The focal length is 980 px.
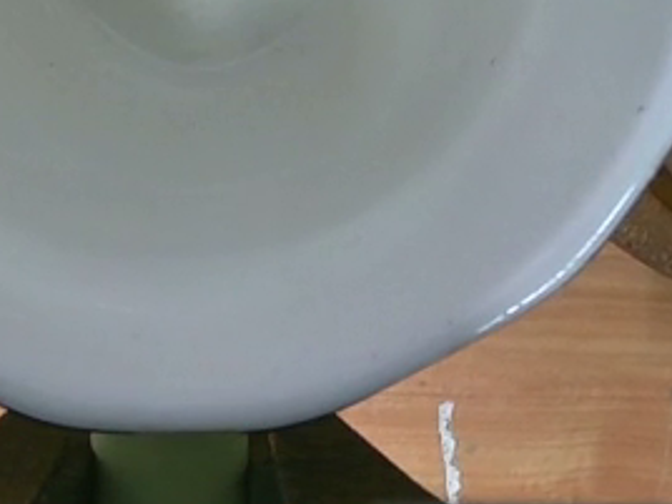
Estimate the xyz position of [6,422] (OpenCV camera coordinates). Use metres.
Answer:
(-0.034, 0.018, 0.098)

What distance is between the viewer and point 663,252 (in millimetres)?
204

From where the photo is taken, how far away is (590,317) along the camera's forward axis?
0.214 m

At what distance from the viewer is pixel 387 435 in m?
0.214

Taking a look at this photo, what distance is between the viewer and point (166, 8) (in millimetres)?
107

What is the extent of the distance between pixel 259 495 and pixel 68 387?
0.063ft

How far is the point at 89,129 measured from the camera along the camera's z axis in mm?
98

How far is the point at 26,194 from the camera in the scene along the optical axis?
0.089 meters

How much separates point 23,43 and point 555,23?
52mm

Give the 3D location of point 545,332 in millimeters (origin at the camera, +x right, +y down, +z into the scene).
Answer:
(44, 17, 213)

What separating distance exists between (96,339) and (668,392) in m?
0.168

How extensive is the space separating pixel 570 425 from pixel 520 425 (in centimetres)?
1.1

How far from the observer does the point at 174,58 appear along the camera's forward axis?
10.8cm

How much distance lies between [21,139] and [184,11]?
1.02 inches

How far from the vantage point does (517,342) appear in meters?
0.212

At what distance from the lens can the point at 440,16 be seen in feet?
0.323

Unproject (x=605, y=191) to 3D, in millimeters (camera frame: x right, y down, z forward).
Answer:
(22, -5, 82)
